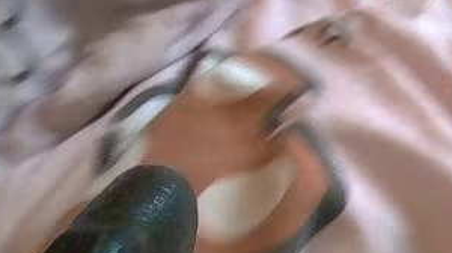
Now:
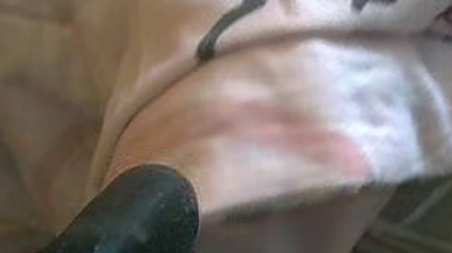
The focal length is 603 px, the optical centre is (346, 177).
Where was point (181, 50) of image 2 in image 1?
out of view
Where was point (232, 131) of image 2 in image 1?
out of view
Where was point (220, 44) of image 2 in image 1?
out of view
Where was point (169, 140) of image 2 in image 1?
out of view
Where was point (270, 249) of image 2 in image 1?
out of view
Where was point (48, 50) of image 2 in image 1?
out of view
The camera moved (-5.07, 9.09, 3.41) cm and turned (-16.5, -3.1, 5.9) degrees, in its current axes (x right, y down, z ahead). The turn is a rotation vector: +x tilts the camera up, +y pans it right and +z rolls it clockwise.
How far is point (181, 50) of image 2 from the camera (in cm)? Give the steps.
Same point in image 1: out of view, so can't triangulate
Depth ≈ 15.1 cm
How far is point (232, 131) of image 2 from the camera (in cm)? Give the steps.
Same point in image 1: out of view, so can't triangulate
Depth ≈ 14.0 cm
